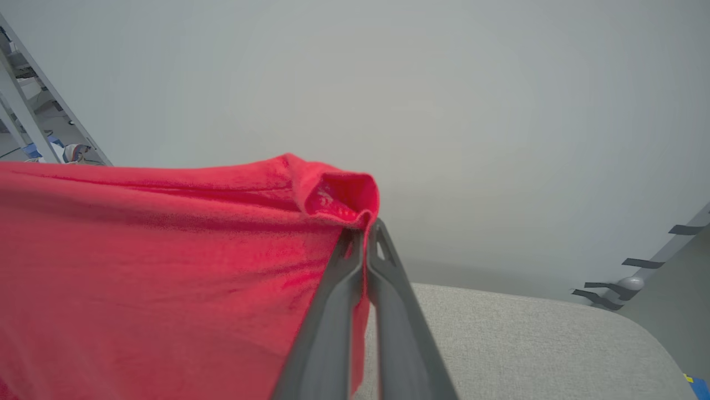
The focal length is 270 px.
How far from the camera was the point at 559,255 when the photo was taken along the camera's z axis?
518 mm

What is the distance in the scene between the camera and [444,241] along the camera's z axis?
1.807 feet

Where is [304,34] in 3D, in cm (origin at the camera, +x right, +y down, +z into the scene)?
(-6.2, -20.6, 34.0)

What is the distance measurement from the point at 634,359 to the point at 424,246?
0.340 meters

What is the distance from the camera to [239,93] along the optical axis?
1.370ft

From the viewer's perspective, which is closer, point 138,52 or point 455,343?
point 455,343

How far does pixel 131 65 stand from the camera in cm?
42.0

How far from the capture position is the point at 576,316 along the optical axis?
34.3 centimetres

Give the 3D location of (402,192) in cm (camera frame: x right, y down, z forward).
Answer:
(8.5, -0.9, 48.6)

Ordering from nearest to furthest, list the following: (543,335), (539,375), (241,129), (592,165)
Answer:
1. (539,375)
2. (543,335)
3. (592,165)
4. (241,129)

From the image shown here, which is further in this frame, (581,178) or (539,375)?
(581,178)

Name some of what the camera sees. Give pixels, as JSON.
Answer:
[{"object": "garment", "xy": [166, 266]}]

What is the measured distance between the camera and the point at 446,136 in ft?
1.303

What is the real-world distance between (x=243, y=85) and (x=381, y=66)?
21.0 cm

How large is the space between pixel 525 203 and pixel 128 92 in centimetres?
70.2

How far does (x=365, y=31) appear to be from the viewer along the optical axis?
32.4 cm

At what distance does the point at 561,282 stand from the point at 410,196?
15.63 inches

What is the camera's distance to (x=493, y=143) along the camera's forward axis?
390mm
